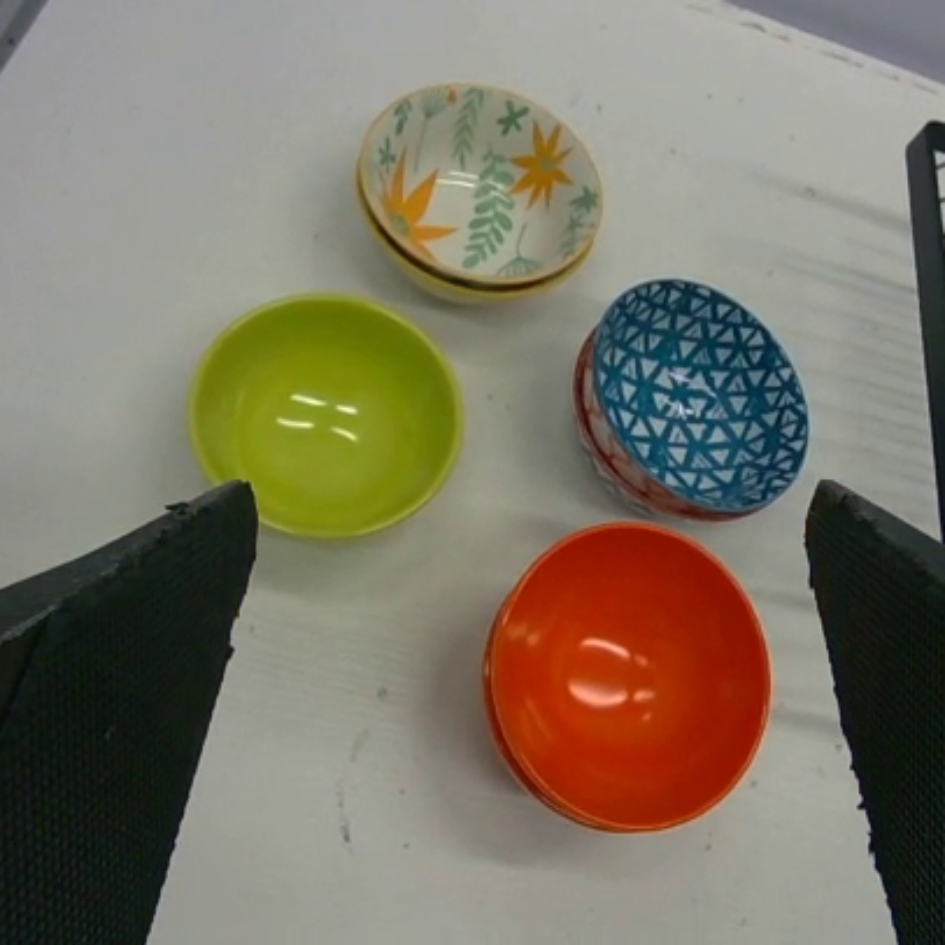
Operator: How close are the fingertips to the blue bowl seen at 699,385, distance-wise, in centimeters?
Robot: 33.3
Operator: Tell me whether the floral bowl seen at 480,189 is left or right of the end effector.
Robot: left
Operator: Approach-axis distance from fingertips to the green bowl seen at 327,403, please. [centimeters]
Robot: 18.9
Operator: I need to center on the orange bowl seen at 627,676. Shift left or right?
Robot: right
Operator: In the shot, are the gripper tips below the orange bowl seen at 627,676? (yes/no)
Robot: No
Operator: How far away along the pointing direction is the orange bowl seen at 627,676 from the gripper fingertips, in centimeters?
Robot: 8.5
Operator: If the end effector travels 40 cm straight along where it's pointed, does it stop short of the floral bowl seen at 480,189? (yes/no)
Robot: No
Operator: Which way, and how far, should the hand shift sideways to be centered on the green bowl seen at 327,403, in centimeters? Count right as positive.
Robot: -10.1
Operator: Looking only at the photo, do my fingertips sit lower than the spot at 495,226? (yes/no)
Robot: Yes
